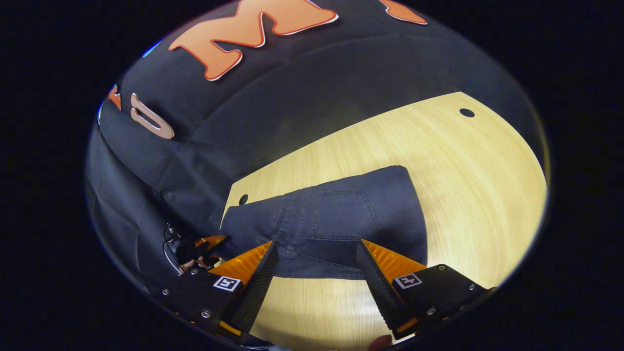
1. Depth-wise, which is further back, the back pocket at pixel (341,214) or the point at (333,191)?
I'd go with the point at (333,191).
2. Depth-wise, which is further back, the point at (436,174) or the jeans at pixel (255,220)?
I'd go with the jeans at pixel (255,220).
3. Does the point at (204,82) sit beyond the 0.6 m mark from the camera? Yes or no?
No.
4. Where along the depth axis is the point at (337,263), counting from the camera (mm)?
About 235 mm from the camera.
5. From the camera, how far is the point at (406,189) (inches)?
That's 9.7 in.
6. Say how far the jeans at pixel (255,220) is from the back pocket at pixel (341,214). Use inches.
About 10.1 in.
